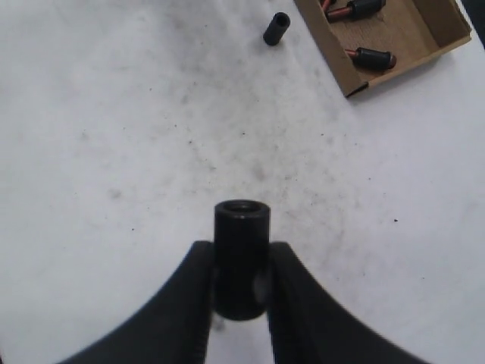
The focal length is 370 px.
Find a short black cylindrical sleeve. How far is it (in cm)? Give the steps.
Pixel: (241, 231)
Edges: (242, 199), (242, 320)
Apparent span = 320 - 199 = 121 px
True span: about 3.6 cm
Depth = focal length * true span / apparent span = 370 * 3.6 / 121 = 11.0 cm
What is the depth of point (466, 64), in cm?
45.6
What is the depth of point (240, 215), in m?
0.109
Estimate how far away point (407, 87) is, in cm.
42.8
